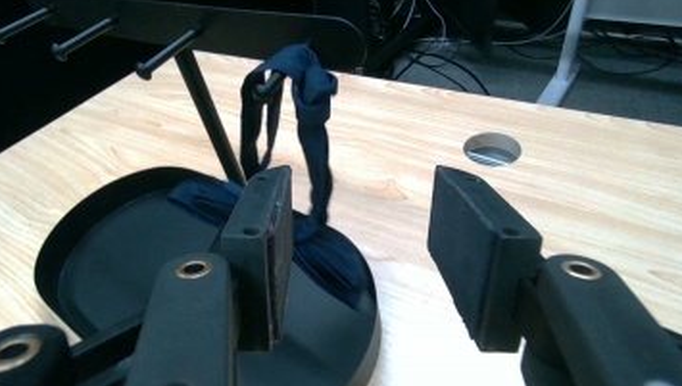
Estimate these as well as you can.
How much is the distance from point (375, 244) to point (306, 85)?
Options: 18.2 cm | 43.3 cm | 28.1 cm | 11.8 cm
18.2 cm
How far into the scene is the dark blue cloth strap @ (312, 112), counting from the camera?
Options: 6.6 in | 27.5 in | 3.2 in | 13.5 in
6.6 in
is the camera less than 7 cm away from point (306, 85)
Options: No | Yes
No
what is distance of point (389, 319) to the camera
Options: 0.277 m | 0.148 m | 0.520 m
0.277 m
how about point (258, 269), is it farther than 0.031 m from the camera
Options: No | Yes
Yes
